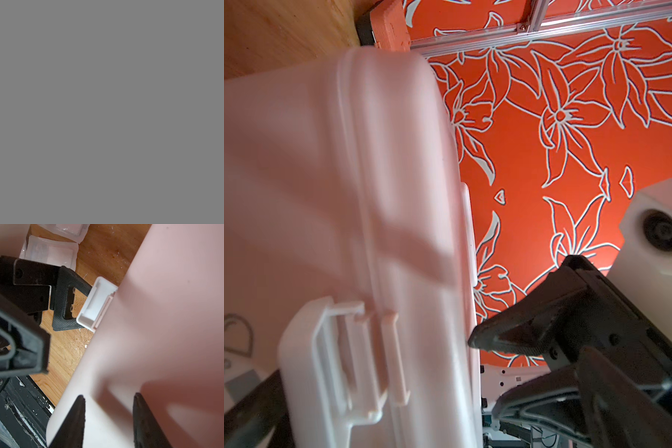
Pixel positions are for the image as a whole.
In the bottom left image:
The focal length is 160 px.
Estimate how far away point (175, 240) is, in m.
0.093
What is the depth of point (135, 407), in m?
0.086
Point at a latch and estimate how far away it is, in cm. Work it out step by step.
Position in the image: (96, 303)
Endpoints: (84, 327), (108, 280)
Span in the image = √((108 − 84)² + (327 − 280)²) = 53 px
Real span ≈ 3.7 cm
Distance from the camera = focal length × real span ÷ span in the image = 160 × 3.7 ÷ 53 = 11.2 cm
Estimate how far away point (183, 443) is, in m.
0.087
